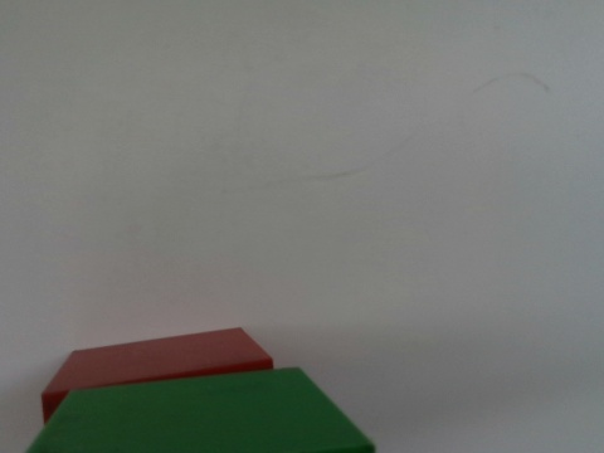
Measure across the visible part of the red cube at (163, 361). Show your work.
Physical size ~ 5.4 cm
Edges: (45, 390), (253, 340)
Size in pixels = sqrt((253 - 45)**2 + (390 - 340)**2) = 214 px
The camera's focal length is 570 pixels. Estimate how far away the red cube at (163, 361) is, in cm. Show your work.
Distance = focal length * physical size / size in pixels = 570 * 5.4 / 214 = 14.4 cm
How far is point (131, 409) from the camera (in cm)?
11.0
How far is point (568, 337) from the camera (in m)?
0.18
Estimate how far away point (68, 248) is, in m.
0.16
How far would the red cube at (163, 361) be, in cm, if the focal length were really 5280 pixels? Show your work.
Distance = focal length * physical size / size in pixels = 5280 * 5.4 / 214 = 133.2 cm
